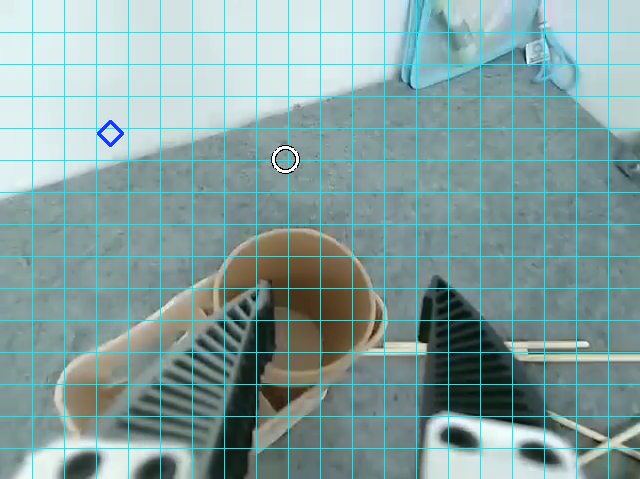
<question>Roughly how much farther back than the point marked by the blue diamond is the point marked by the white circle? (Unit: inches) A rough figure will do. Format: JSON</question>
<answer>{"estimate_in": 3}</answer>
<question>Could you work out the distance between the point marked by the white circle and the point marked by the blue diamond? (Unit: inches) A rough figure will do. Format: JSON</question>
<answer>{"estimate_in": 7}</answer>
